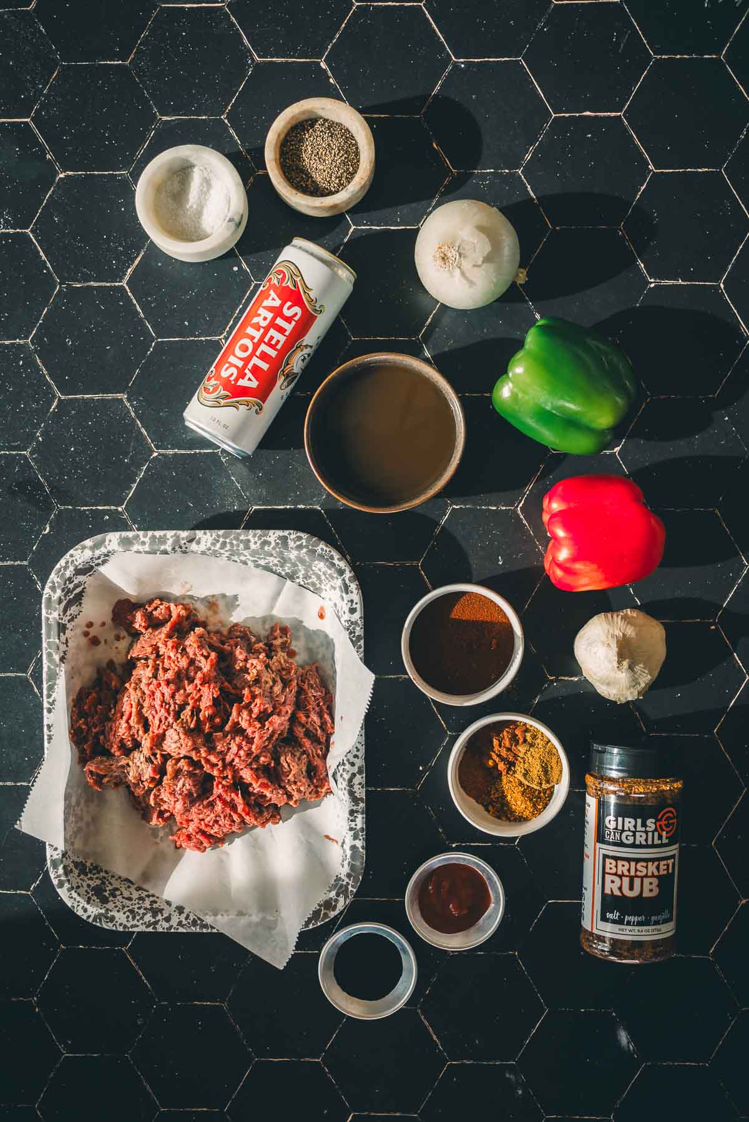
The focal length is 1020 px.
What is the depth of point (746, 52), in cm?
75.6
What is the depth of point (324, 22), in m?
0.755
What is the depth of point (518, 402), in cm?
71.7
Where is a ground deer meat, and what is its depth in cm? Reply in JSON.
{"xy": [203, 725], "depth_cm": 69.4}
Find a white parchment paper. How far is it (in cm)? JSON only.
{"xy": [255, 858], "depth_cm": 74.1}
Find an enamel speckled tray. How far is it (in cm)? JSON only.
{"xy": [244, 550], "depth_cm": 73.2}
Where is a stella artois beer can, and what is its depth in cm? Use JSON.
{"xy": [269, 348], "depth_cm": 70.7}
